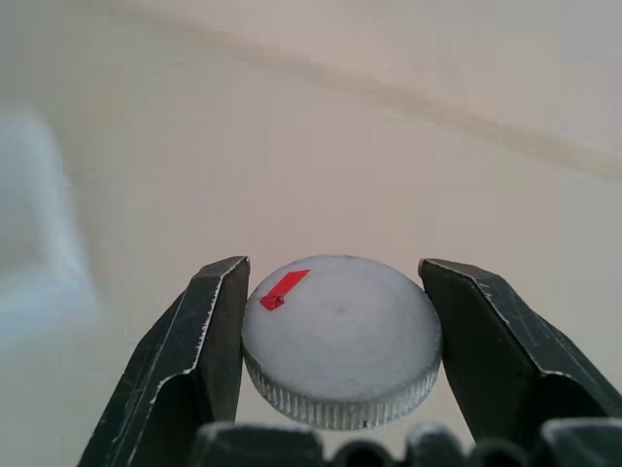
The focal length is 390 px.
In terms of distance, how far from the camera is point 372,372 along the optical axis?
0.245 feet

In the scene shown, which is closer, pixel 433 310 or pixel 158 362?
pixel 158 362

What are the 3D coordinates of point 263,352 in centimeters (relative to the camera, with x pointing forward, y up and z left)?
(8.0, -2.5, 0.9)

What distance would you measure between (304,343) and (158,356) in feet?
0.100

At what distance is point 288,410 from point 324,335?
0.055ft

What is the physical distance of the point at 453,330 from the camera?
8.2cm

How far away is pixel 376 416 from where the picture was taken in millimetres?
71

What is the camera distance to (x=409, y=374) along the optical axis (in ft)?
0.245

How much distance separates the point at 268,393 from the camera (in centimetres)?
7.6

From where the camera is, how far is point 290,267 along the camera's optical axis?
4.01 inches

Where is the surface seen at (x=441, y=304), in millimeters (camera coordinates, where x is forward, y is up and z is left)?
(87, -16, -31)

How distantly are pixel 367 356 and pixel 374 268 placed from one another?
2.8 centimetres

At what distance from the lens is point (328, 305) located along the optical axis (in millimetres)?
89

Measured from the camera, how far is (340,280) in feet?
0.314

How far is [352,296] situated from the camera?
91 mm

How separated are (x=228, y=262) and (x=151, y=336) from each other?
0.095 ft

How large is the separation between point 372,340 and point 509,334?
2.7 cm

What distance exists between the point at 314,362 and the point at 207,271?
0.029 meters

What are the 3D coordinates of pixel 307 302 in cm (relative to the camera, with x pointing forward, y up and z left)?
(9.1, -1.6, 0.0)
